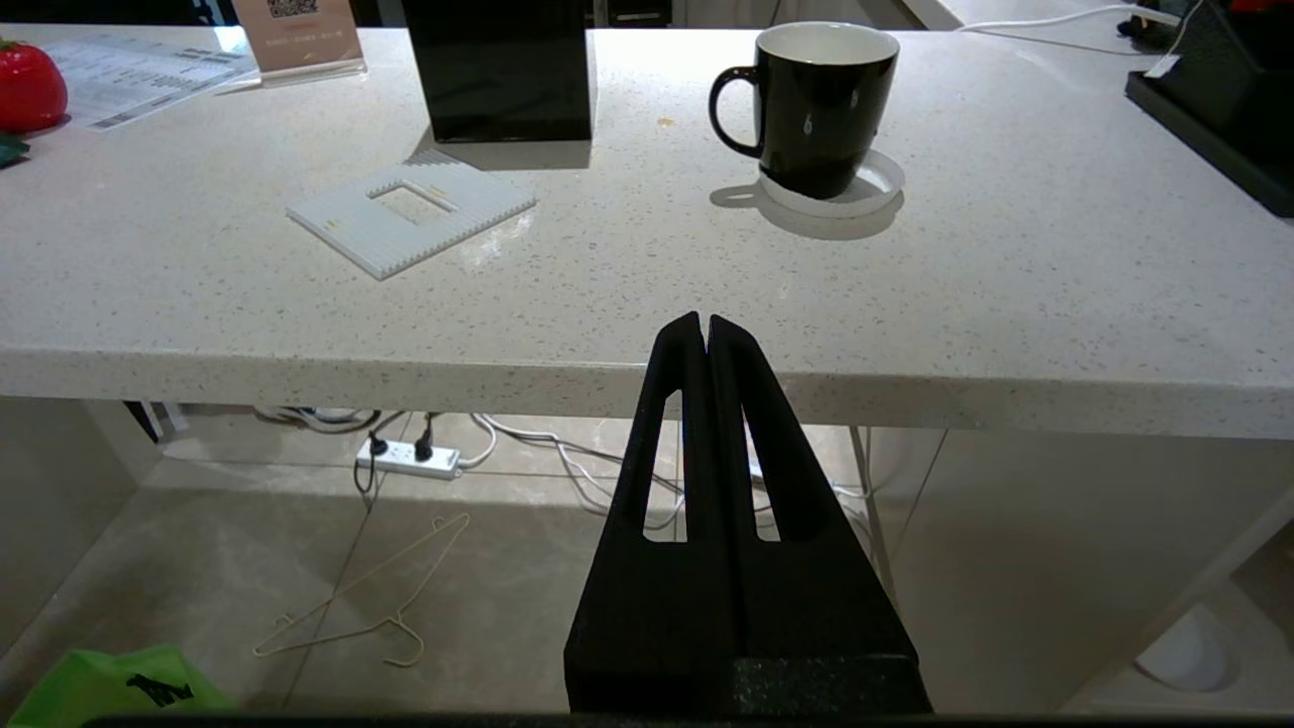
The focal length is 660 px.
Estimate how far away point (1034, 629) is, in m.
0.66
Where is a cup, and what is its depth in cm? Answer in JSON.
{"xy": [820, 74], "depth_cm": 40.5}
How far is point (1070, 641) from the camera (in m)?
0.60
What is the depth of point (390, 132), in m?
0.57
